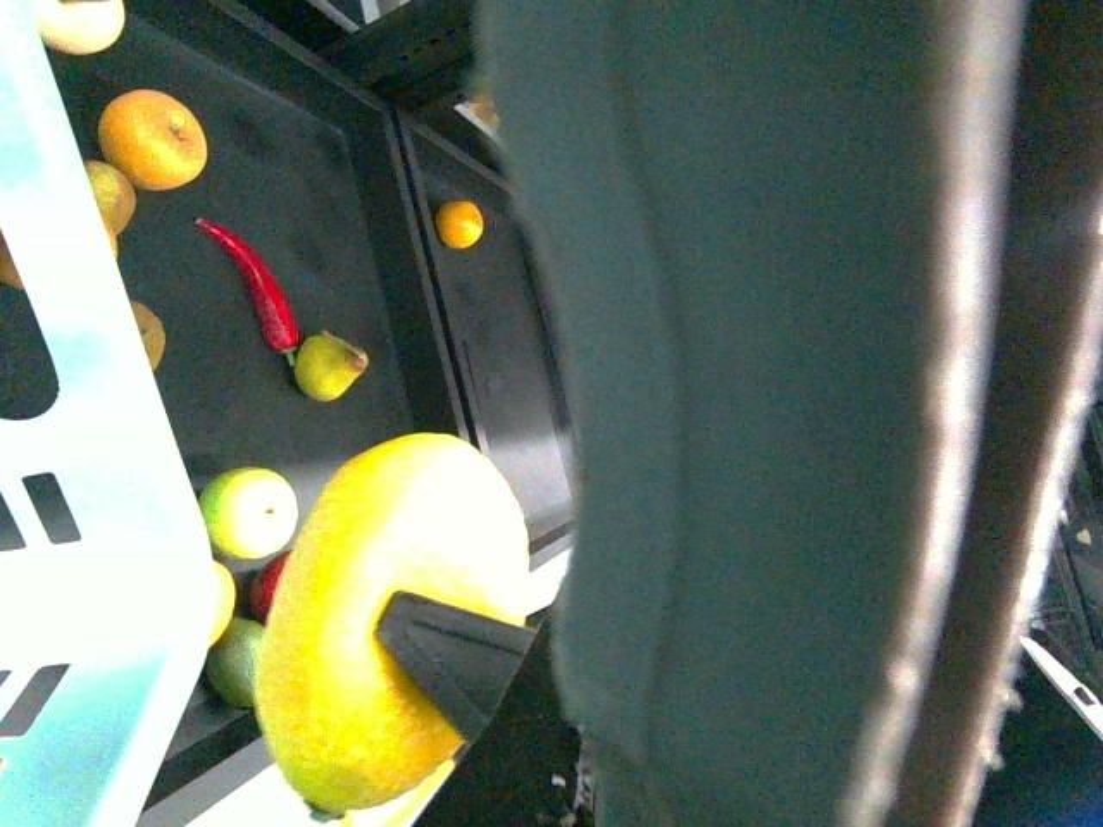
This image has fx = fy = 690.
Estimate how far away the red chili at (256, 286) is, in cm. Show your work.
Physical size: about 13.9 cm
Edge pixels: (220, 226), (294, 349)
Size in the image = sqrt((294 - 220)^2 + (349 - 226)^2) = 144 px
Distance = focal length * physical size / size in the image = 690 * 13.9 / 144 = 66.6 cm
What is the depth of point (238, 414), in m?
0.66
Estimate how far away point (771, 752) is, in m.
0.06
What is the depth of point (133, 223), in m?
0.61
